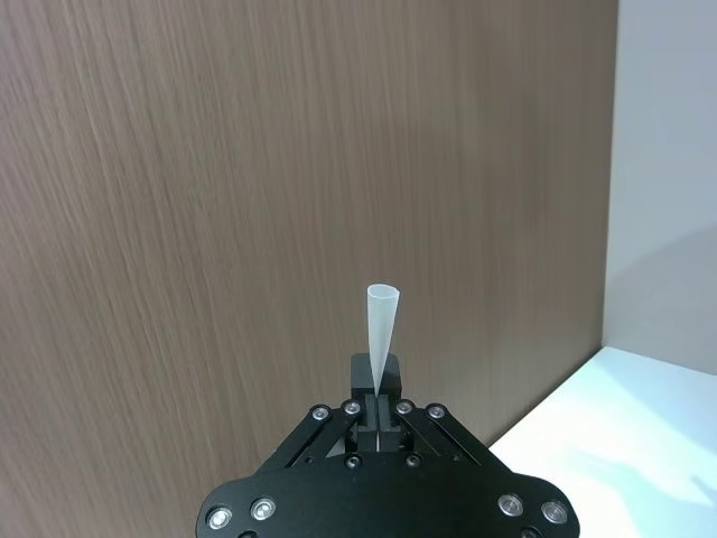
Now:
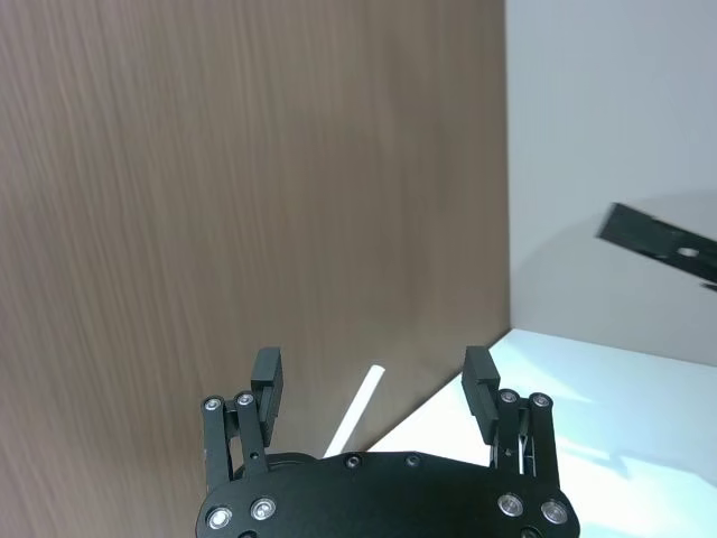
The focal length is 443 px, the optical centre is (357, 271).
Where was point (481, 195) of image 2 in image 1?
[577, 200]
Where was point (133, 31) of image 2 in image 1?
[175, 46]
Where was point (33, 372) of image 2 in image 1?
[70, 446]
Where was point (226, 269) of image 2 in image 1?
[284, 313]
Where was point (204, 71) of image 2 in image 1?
[259, 85]
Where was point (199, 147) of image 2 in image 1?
[254, 176]
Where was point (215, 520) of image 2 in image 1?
on the gripper
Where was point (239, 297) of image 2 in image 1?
[298, 343]
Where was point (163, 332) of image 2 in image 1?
[212, 389]
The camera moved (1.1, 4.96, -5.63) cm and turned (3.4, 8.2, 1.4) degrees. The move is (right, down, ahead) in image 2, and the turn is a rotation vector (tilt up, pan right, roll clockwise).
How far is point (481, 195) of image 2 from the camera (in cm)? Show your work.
Same point in image 1: (577, 200)
Lens distortion: small
Corrected for the turn = (577, 200) rotated by (-3.4, -8.2, -1.4) degrees = (500, 226)
Parallax in y = 226 - 195 = 31 px
Pixels from centre = 226 - 271 = -45 px
Depth = (focal length × move down - pixels from centre × move ahead) / parallax = (443 × 4.96 - (-45) × (-5.63)) / 31 = (2197.28 - 253.35) / 31 = 1943.93 / 31 = 62.7 cm
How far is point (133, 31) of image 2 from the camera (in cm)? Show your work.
Same point in image 1: (175, 46)
Lens distortion: small
Corrected for the turn = (175, 46) rotated by (-3.4, -8.2, -1.4) degrees = (97, 69)
Parallax in y = 69 - 31 = 38 px
Pixels from centre = 69 - 271 = -202 px
Depth = (focal length × move down - pixels from centre × move ahead) / parallax = (443 × 4.96 - (-202) × (-5.63)) / 38 = (2197.28 - 1137.26) / 38 = 1060.02 / 38 = 27.9 cm
